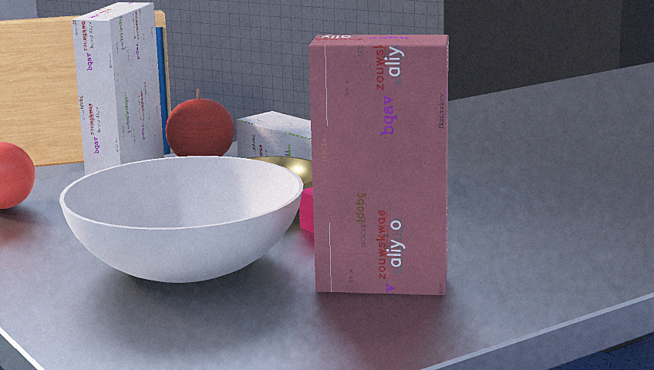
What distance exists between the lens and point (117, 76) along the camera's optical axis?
1.051 m

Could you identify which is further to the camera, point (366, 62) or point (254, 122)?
point (254, 122)

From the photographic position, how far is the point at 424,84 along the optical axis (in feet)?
2.611

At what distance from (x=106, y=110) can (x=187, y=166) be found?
12.4 cm

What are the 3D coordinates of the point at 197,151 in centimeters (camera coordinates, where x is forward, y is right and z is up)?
(113.7, -12.0, 3.1)

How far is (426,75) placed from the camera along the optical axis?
0.794 meters

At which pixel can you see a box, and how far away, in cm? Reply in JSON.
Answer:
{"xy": [118, 85], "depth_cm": 105.4}

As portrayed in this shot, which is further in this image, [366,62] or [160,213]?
[160,213]

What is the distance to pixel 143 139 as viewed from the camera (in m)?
1.110

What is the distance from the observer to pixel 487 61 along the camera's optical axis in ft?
9.834

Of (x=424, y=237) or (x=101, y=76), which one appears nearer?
(x=424, y=237)

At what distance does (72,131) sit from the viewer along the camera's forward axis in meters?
2.434

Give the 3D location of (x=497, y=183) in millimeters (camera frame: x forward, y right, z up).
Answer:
(1080, 150, 1)

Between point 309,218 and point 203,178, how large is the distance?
3.54 inches

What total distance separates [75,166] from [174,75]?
4.007ft

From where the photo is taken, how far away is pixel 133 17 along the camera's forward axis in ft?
3.529

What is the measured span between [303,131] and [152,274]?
309 millimetres

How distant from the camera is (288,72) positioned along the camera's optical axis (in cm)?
390.4
